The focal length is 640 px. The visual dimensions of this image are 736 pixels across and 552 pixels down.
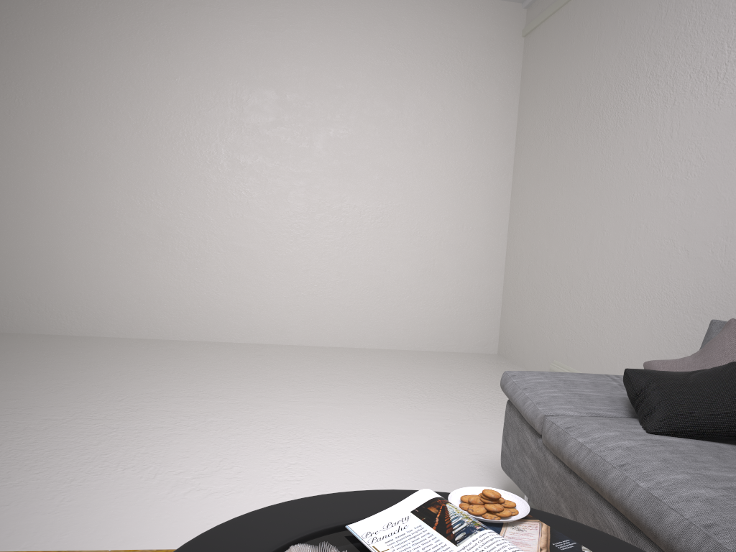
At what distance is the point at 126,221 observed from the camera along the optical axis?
5.32 m

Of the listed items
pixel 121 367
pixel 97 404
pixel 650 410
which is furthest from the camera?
pixel 121 367

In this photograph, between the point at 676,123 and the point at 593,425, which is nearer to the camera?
the point at 593,425

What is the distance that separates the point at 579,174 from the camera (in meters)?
4.54

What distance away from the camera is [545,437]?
2102mm

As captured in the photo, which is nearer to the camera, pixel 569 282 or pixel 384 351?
pixel 569 282

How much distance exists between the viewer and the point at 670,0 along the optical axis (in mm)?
3575

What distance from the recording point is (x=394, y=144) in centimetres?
566

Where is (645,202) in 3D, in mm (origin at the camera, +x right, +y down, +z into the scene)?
(1460, -432, 3697)

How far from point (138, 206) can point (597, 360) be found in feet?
12.6

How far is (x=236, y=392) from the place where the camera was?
12.7 feet

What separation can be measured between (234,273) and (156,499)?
3352mm

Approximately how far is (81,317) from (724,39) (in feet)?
16.4

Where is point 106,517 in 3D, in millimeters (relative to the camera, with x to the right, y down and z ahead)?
(-963, 805, 2133)

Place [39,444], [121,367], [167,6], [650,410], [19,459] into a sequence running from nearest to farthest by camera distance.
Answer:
[650,410] → [19,459] → [39,444] → [121,367] → [167,6]

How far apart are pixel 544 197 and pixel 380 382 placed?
2.01 meters

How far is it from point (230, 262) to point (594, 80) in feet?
10.6

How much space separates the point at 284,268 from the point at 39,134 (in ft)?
7.33

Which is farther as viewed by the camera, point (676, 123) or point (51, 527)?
point (676, 123)

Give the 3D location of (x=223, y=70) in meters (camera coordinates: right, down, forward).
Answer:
(-1.44, -1.74, 5.36)

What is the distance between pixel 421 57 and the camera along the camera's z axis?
565 cm

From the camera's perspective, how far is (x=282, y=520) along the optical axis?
1202mm

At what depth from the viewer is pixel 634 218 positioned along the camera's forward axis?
12.5 ft
